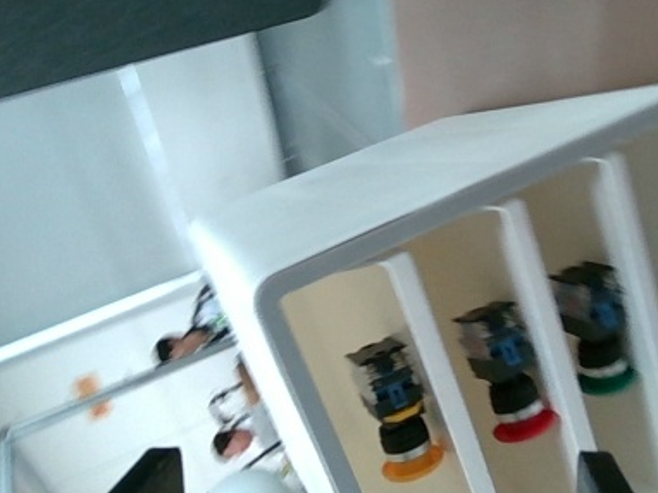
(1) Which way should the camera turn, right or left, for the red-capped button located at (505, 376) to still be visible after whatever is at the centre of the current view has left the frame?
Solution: right
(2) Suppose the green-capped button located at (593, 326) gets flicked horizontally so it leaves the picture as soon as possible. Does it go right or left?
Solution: right
